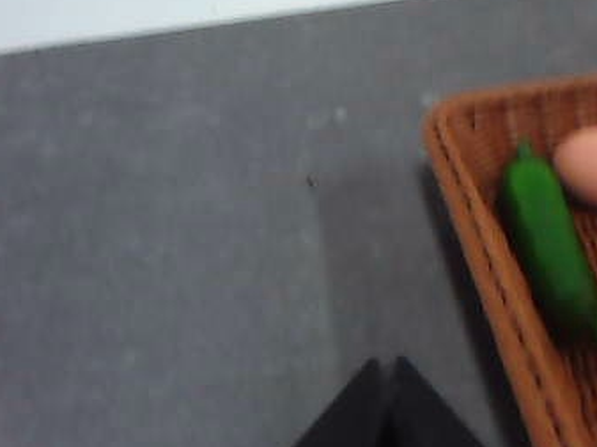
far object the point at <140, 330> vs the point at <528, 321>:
The point at <140, 330>.
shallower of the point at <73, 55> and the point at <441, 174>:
The point at <441, 174>.
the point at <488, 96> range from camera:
43.7 cm.
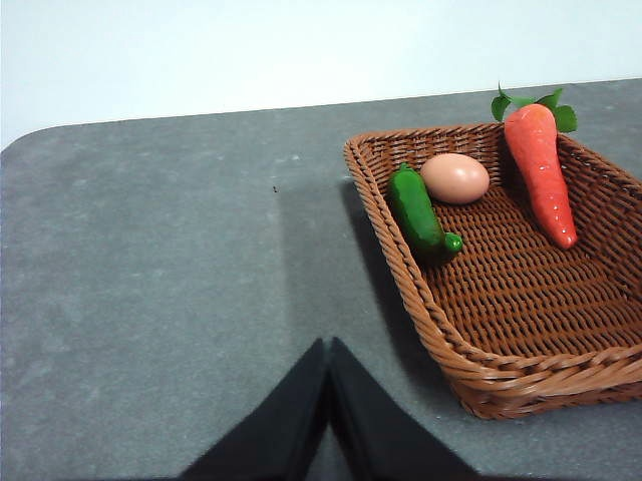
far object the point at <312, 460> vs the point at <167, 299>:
The point at <167, 299>.
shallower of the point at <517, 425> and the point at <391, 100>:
The point at <517, 425>.
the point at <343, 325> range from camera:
30.7 cm.
